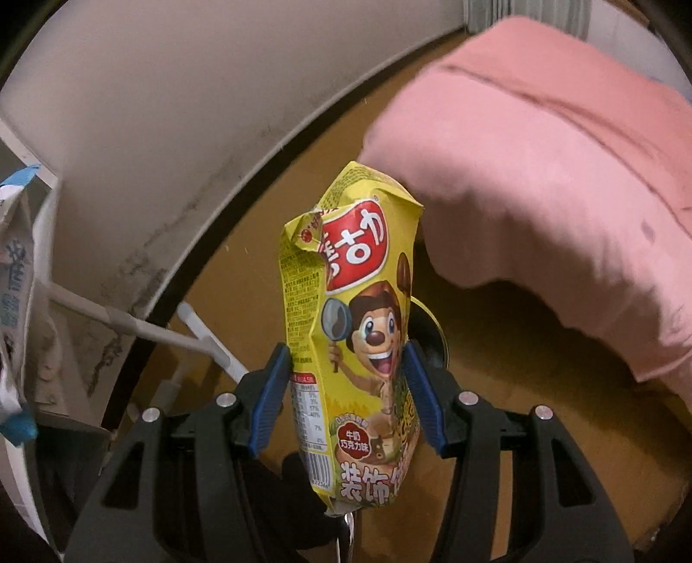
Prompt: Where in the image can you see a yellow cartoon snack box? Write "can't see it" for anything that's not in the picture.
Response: x=359, y=329

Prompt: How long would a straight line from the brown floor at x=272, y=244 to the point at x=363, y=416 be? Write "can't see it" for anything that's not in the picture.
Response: 32.8 inches

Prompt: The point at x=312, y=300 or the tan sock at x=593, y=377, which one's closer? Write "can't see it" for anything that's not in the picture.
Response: can't see it

